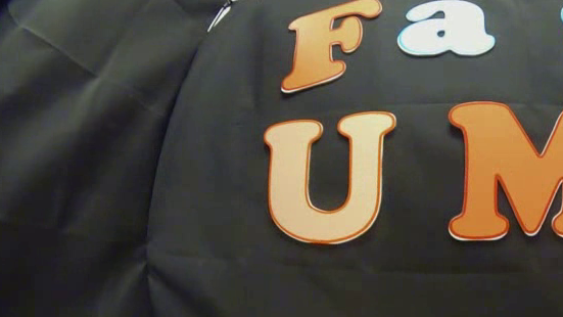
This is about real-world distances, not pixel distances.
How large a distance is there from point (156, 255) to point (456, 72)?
0.880 m

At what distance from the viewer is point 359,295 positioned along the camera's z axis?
0.596 metres

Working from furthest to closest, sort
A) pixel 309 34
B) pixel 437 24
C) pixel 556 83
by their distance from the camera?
1. pixel 309 34
2. pixel 437 24
3. pixel 556 83

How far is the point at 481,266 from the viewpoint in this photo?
0.488 metres

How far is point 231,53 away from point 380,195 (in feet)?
2.258

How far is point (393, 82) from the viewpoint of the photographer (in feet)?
2.286

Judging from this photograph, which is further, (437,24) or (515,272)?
(437,24)

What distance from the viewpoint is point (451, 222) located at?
53.8cm

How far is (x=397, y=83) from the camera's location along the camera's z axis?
69.1 centimetres

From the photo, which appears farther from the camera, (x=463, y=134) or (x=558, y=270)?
(x=463, y=134)

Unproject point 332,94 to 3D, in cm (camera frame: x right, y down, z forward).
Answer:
(11.3, -17.2, 76.5)

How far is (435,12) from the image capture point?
73.0cm

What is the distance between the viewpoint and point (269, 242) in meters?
0.717

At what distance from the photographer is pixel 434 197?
57.0 centimetres

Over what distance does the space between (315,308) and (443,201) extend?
1.239 feet

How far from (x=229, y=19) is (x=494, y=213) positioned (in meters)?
1.082

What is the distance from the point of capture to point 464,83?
61.9 cm

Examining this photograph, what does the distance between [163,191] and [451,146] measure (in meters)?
0.710

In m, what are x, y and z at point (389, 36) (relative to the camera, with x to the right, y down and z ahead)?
(0.243, -0.363, 0.760)

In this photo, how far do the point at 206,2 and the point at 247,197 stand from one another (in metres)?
0.883

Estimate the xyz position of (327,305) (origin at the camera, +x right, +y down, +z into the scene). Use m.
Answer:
(0.076, 0.346, 0.625)

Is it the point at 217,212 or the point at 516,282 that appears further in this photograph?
the point at 217,212

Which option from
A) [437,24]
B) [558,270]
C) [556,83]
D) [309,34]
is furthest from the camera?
[309,34]
